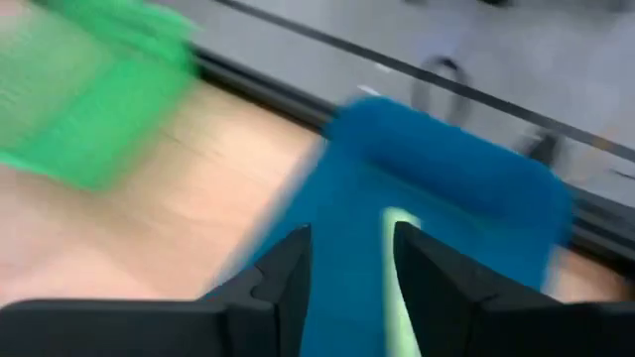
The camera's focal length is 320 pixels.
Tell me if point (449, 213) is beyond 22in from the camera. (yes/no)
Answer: No.
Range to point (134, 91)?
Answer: About 206mm.
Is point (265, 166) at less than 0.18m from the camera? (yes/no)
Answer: No.
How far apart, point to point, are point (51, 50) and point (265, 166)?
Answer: About 189mm.
